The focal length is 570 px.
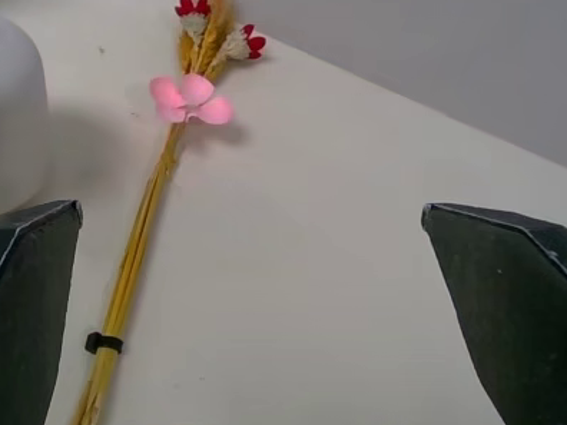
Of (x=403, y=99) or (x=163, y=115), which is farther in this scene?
(x=403, y=99)

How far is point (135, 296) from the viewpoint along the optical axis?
0.850 ft

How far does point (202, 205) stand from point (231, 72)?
117 millimetres

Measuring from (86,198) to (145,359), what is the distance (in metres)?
0.090

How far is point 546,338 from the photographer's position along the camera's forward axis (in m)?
0.077

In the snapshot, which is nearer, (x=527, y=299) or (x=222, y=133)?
(x=527, y=299)

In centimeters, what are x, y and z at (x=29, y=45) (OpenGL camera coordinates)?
(-11.2, 7.4, -23.1)

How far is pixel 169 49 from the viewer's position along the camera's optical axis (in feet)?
1.210

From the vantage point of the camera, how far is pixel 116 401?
23.1 cm

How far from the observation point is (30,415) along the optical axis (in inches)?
2.87

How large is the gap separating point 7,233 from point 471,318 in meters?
0.071

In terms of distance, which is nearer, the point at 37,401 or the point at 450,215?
the point at 37,401

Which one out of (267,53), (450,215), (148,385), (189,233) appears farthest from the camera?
(267,53)

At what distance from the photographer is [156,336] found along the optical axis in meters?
0.251

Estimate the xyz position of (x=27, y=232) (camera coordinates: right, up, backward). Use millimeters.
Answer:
(-35, -3, -74)

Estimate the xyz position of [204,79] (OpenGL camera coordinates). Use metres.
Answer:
(-0.047, 0.081, -0.332)

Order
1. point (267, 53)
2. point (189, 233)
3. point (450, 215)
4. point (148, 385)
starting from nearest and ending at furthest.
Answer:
point (450, 215) < point (148, 385) < point (189, 233) < point (267, 53)

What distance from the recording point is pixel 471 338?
0.309 ft

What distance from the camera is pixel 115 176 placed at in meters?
0.293

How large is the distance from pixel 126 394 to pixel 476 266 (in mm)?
183

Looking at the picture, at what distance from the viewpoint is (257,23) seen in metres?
0.414

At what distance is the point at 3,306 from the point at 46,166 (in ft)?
0.727

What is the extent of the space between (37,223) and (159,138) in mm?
246
